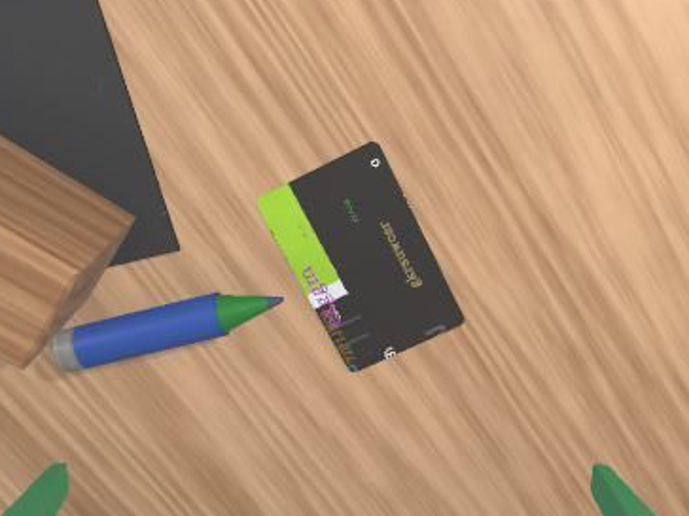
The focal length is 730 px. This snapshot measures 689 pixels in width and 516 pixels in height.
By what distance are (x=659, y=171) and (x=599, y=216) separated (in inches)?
1.11

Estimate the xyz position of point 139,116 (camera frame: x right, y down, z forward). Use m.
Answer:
(-0.078, -0.054, 0.277)

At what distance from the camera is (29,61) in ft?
0.88

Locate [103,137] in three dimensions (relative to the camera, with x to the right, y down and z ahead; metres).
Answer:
(-0.092, -0.046, 0.277)

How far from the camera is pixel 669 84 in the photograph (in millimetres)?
272

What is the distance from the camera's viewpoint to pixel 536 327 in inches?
11.99

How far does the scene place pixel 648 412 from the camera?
0.32m

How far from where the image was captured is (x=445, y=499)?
333mm

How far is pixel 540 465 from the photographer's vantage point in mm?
326

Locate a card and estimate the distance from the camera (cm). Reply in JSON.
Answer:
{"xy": [362, 258], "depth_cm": 29.4}

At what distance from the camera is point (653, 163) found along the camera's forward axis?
0.924 feet

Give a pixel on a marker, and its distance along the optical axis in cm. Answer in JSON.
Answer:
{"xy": [156, 329], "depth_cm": 28.6}

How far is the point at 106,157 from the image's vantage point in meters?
0.28
